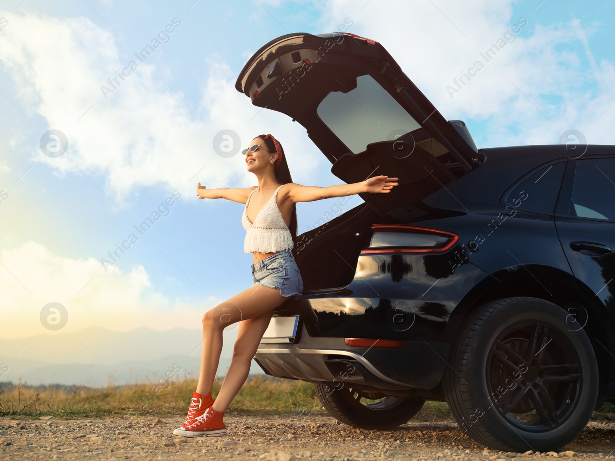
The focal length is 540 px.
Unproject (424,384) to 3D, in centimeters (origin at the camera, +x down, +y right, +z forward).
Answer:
(81, 61, 282)

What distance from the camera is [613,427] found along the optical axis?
5.00 meters

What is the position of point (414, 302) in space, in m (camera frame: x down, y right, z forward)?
(0.37, 0.55, 2.79)

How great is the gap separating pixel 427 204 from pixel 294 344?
3.63 ft

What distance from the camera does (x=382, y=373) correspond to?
2759 mm

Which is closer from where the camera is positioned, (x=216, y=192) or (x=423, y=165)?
(x=423, y=165)

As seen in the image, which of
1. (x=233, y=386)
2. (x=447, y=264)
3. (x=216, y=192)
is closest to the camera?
(x=447, y=264)

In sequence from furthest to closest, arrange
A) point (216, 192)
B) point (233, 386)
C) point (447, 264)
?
point (216, 192) > point (233, 386) > point (447, 264)

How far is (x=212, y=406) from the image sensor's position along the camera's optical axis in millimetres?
3294

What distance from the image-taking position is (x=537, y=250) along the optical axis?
3073mm

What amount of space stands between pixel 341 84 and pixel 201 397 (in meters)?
2.07

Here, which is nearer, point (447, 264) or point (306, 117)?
point (447, 264)

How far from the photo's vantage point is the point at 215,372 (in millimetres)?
3368

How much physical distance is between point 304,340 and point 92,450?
4.45 ft

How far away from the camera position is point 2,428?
12.5ft

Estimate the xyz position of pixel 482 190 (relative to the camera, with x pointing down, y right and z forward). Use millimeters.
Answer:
(-239, 1040, 3193)

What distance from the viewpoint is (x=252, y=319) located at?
3.42 m

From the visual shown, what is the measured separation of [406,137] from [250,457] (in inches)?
77.0

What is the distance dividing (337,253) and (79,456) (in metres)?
1.99

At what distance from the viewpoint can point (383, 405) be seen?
426 centimetres

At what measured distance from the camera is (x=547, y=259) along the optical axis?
308 centimetres

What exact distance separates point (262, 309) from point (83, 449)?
1285 millimetres

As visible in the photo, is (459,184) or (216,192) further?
(216,192)
